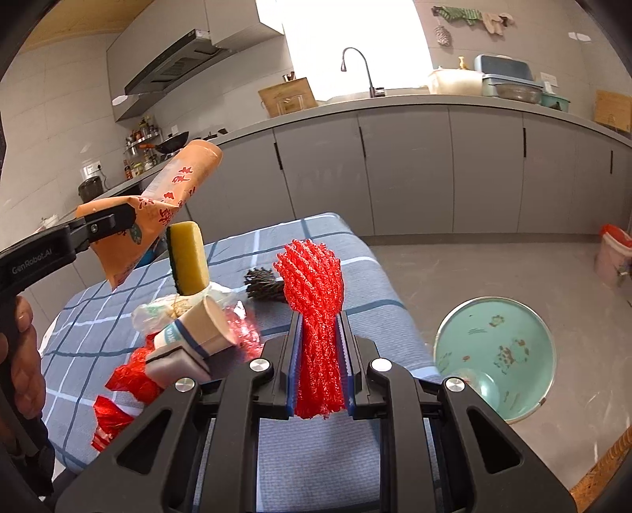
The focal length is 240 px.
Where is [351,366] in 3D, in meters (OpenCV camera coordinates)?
(0.012, 0.037, 0.078)

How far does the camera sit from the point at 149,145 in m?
1.373

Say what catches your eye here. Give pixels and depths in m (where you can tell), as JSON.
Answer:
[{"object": "paper cup", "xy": [205, 327], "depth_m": 0.223}, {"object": "green basin", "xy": [497, 351], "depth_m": 0.368}, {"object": "red foam net", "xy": [316, 300]}, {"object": "yellow sponge", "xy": [188, 263], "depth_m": 0.183}]

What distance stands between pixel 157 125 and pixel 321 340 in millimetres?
2716

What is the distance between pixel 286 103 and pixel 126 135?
1.767 meters

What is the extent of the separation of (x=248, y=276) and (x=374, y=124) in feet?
3.141

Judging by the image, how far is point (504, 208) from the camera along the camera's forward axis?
0.955 m

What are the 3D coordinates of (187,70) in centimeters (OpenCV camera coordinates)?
(-109.4, -159.8, 136.9)

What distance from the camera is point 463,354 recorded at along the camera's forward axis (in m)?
0.416

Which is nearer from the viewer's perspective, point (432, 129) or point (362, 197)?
point (432, 129)

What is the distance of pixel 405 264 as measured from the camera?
1.143 m

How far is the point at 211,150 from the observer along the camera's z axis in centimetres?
21.0

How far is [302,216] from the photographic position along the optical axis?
4.376ft

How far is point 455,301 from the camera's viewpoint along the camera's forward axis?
0.861 m

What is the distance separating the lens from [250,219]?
4.719 feet

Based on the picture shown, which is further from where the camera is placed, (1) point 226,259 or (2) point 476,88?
(2) point 476,88

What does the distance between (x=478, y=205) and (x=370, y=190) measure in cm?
57.0

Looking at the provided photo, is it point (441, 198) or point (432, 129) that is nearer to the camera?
point (432, 129)
